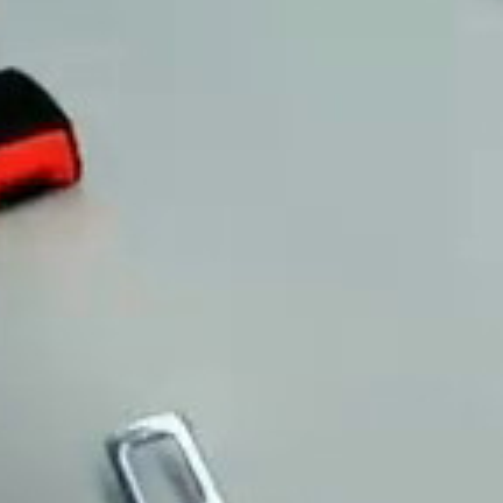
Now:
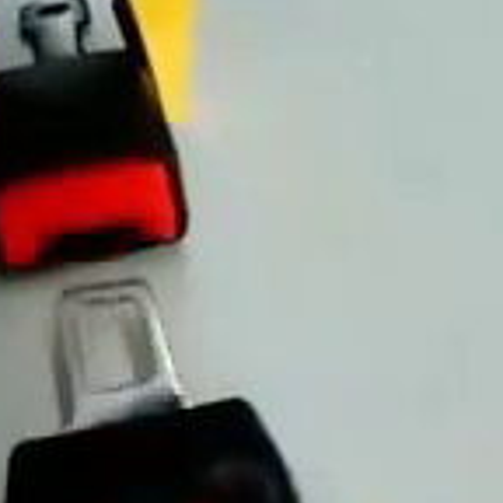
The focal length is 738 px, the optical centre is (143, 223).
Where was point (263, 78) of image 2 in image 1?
[115, 80]
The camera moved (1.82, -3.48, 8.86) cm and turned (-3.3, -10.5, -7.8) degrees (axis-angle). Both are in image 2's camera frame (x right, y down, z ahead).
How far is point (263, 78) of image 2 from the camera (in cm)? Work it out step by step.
Same point in image 1: (115, 80)
Lens distortion: small
With the camera's turn undone = (115, 80) rotated by (3.3, 10.5, 7.8) degrees = (274, 40)
Parallax in y = 40 - 78 = -38 px
Pixels from centre = 40 - 223 = -183 px
Depth = (focal length * move down - pixels from centre * move ahead) / parallax = (738 * (-3.48) - (-183) * 8.86) / (-38) = (-2568.24 - (-1621.38)) / (-38) = -946.86 / (-38) = 24.9 cm
